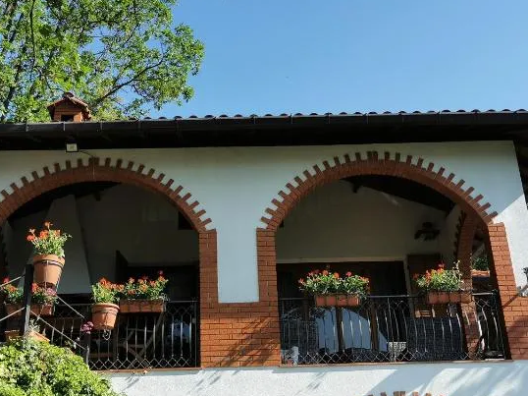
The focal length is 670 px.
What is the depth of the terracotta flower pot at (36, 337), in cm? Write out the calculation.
Endpoints: (27, 334), (49, 340)
Actual size: about 23.7 cm
Size in the image = sqrt((49 - 27)^2 + (340 - 334)^2) = 23 px
Distance = focal length * actual size / size in the image = 670 * 23.7 / 23 = 690.4 cm
